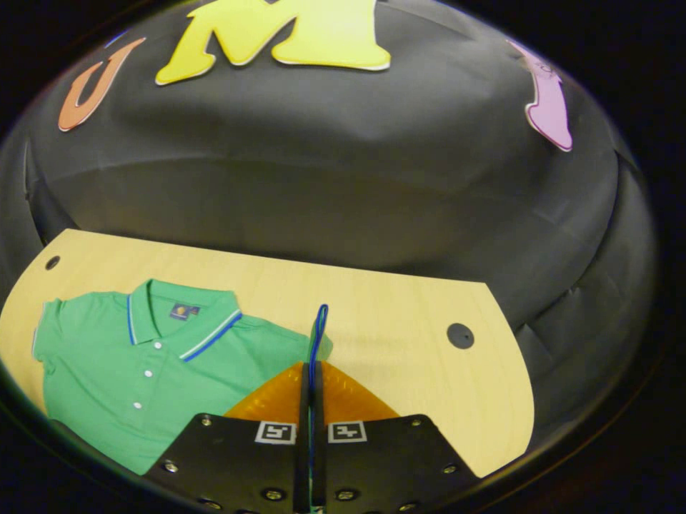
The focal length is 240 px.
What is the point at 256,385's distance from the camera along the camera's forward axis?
19.8 centimetres

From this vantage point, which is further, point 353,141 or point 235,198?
point 235,198

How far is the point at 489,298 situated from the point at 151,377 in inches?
22.95

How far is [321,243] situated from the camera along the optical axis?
0.38 metres

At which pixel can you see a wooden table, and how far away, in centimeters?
(410,372), 25.1 centimeters

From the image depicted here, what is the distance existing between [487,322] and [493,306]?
60mm

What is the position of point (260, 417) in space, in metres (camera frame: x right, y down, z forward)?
(-0.031, 0.075, 0.068)

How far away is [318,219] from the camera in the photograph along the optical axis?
350 mm

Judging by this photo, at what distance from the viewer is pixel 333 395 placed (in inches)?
3.72

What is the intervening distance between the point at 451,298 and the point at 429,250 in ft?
0.36

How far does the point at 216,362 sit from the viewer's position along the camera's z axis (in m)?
0.21

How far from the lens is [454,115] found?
23.3 cm

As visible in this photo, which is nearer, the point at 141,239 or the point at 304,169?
the point at 304,169

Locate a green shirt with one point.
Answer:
[138,378]

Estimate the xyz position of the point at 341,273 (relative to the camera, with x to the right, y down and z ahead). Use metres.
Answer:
(-0.001, 0.031, 0.395)

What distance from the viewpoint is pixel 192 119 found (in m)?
0.22

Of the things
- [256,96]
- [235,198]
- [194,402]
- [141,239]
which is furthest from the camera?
[141,239]

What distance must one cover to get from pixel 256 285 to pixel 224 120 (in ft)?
0.94

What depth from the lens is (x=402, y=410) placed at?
202mm
